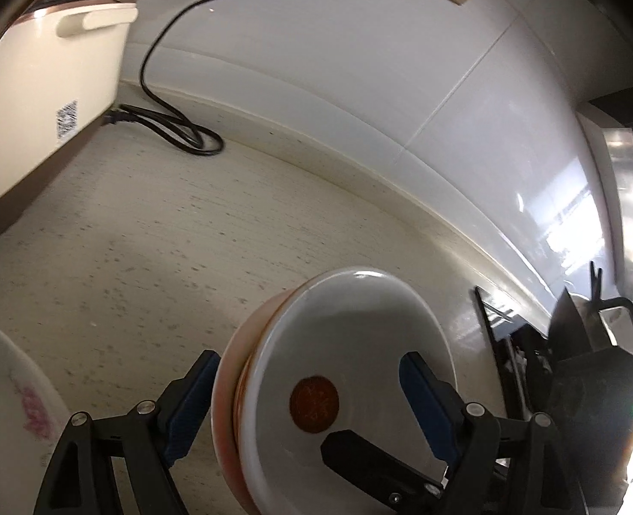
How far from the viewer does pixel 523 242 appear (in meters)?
0.389

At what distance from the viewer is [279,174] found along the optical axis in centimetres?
28.2

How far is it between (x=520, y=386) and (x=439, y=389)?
1.258ft

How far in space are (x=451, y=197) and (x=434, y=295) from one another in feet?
0.484

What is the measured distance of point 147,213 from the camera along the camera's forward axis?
0.166m

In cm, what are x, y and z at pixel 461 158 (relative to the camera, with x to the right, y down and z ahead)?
(18.9, -13.4, 29.2)

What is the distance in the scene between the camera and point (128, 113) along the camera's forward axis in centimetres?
18.1

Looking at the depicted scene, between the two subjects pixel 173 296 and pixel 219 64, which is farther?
pixel 219 64

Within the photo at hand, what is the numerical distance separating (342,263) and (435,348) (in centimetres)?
14.2

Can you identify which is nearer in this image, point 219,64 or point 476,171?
point 219,64

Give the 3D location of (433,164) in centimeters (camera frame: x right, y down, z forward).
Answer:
(15.1, -12.3, 30.3)

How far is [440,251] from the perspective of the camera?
0.388 m

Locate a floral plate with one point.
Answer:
(7,416)

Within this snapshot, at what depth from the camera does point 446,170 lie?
0.308 metres

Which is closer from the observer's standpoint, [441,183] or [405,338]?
[405,338]

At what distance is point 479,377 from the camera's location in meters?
0.261

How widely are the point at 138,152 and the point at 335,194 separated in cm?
22.7

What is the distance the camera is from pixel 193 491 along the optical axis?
3.17 inches
